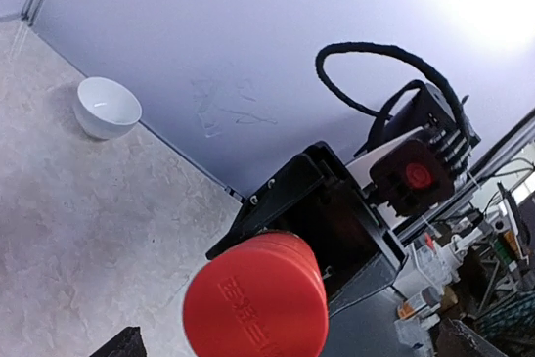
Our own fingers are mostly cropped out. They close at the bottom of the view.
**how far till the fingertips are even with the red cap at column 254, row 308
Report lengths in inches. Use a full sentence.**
The along-axis distance from the fingertips to the red cap at column 254, row 308 works out to 0.3 inches.

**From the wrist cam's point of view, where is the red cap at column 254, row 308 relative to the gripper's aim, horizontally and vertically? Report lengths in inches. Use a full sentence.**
You point straight at the red cap at column 254, row 308 after moving 0.4 inches to the left and 0.3 inches up.

